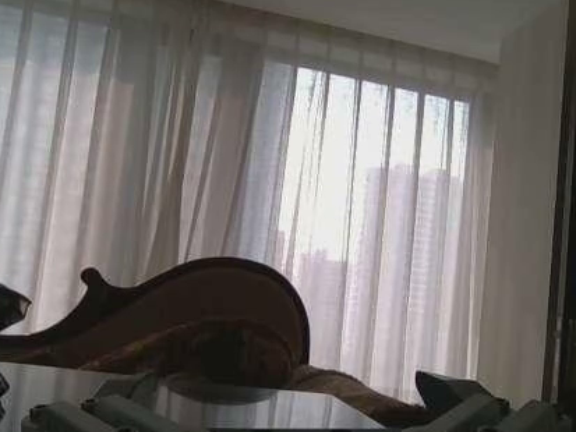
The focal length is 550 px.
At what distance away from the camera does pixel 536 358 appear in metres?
1.992

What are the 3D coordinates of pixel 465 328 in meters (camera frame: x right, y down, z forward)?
(0.942, 0.601, 2.918)

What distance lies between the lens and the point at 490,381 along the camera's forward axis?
2212 mm

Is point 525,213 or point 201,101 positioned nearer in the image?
point 525,213

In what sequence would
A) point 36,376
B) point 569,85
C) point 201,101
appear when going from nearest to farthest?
point 36,376 < point 569,85 < point 201,101

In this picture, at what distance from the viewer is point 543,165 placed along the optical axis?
214.2 cm

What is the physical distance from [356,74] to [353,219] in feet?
2.553

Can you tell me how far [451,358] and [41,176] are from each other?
2.240 meters

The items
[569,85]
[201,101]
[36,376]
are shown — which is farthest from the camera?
[201,101]

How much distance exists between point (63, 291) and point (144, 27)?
133.1 centimetres

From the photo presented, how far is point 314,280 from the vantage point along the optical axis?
274.3 centimetres

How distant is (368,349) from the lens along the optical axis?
9.040 feet

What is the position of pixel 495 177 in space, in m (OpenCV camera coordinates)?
(0.906, -0.165, 2.446)

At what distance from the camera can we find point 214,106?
274.9cm

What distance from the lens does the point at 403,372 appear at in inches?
109.56

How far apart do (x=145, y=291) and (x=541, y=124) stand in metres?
1.644

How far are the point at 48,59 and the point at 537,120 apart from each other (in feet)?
7.089

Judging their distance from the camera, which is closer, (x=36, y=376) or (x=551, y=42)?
(x=36, y=376)

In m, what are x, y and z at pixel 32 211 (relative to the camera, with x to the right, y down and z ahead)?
(-1.160, -0.023, 2.432)

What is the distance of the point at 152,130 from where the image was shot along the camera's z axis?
2632 millimetres

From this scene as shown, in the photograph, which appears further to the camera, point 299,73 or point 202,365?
point 299,73

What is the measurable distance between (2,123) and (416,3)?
75.27 inches

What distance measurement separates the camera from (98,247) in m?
2.483
